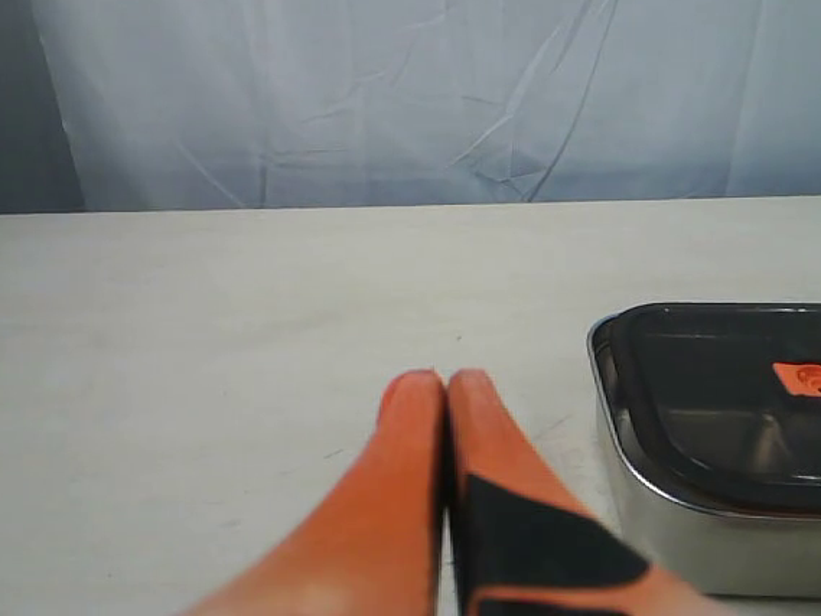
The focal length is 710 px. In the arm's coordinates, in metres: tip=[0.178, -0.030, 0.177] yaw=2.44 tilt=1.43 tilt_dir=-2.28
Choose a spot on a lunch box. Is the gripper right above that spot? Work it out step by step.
Lunch box: at (751, 417)
Where the gripper would land: below the picture
Error right in the picture ≈ 0.149 m
Error up in the picture ≈ 0.156 m
Picture right, in the arm's axes = (cos(yaw), sin(yaw)) = (cos(2.44), sin(2.44)) = (-0.764, 0.645)
Picture up, in the arm's axes = (-sin(yaw), cos(yaw)) = (-0.645, -0.764)
Move = error right × picture right + error up × picture up = 0.149 × (-0.764, 0.645) + 0.156 × (-0.645, -0.764) = (-0.214, -0.023) m
Target = tip + move = (0.178, -0.030) + (-0.214, -0.023) = (-0.036, -0.053) m
Length of the move = √((-0.214)² + (-0.023)²) = 0.215 m
Lined up (within 0.02 m)? 0.215 ≥ 0.02, so no
